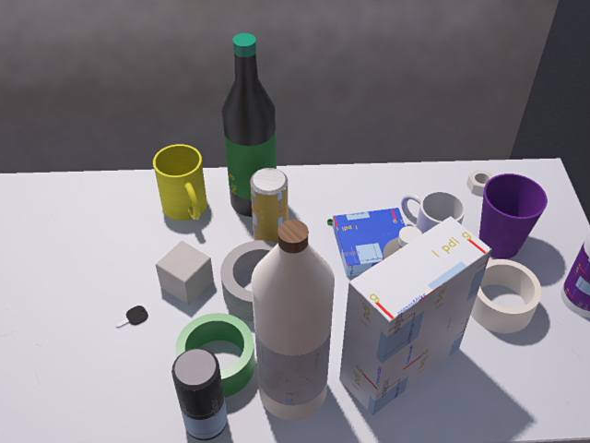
Which one is deeper in the image, the nut seen at (477, 178) or the can seen at (268, 203)?

the nut

Of the two, the surface at (340, 321) and the surface at (371, 376), which one is farther back?

the surface at (340, 321)

How far off is the key seen at (135, 316) from whoever took this picture in inches?

38.5 inches

Estimate how far from the lens the surface at (416, 396) is. [inches]

35.4 inches

Could you estimate how far the surface at (570, 254) is from the camera in inches?

41.7 inches

Which is the more distant of the surface at (477, 178) and the surface at (265, 121)?

the surface at (477, 178)

The surface at (200, 202) is how far from the camera in inches?

43.1 inches

distance from the can seen at (268, 203) to the key seen at (135, 316) in inches?

9.6 inches

